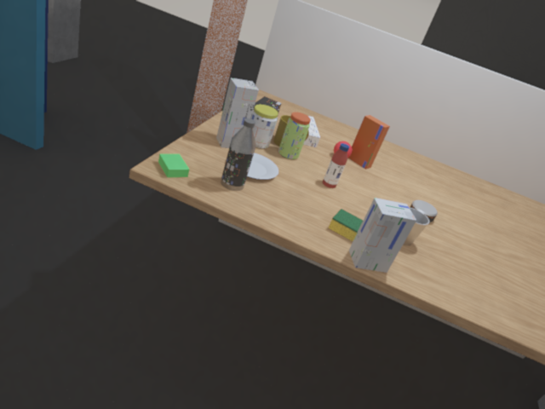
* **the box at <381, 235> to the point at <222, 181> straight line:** 0.46 metres
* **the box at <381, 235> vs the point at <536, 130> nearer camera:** The box at <381, 235>
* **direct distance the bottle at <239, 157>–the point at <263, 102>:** 0.57 metres
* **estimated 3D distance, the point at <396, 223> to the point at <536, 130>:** 1.07 metres
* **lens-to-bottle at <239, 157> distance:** 1.19 metres
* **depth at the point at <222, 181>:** 1.25 metres
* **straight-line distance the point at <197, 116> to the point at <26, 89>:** 0.89 metres
